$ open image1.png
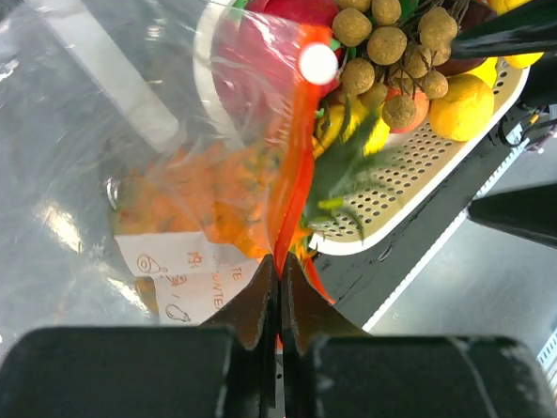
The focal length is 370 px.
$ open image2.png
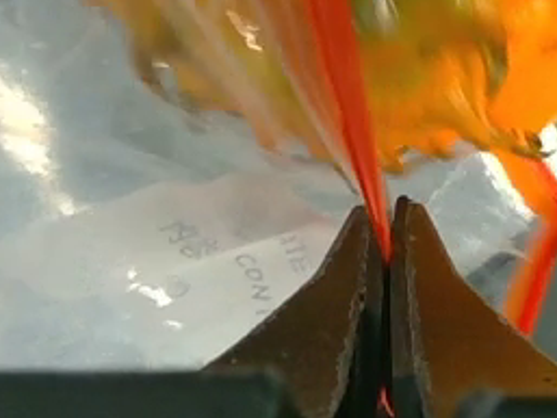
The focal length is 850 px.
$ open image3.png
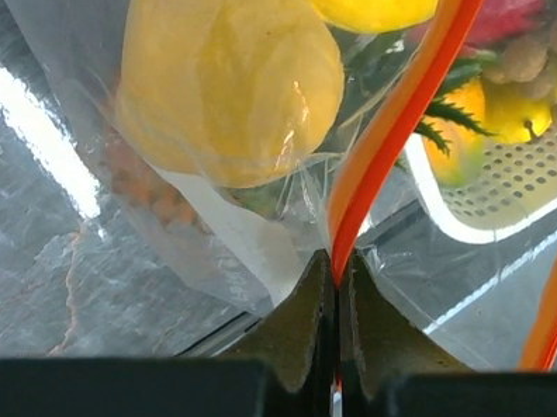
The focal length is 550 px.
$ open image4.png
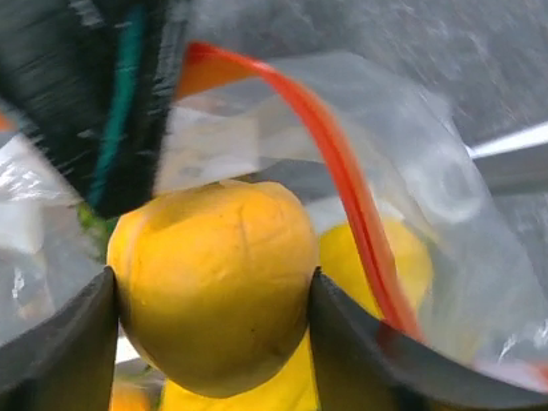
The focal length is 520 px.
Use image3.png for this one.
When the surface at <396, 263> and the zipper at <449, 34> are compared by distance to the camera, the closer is the zipper at <449, 34>.
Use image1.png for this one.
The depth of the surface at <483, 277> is 21.3 inches.
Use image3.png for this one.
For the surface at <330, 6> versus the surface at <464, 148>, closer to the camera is the surface at <330, 6>.
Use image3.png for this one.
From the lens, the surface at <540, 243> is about 20.7 inches away.
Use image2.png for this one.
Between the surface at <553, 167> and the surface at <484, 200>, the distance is 3.7 inches.
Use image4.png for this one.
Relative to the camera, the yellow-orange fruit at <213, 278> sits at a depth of 4.8 inches.
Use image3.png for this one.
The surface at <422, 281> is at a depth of 18.9 inches.
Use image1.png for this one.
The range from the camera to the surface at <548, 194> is 5.8 inches.
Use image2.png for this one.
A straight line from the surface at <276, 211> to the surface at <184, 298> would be 2.0 inches long.
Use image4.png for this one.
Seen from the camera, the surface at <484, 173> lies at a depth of 11.2 inches.
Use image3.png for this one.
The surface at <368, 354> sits 3.2 inches from the camera.
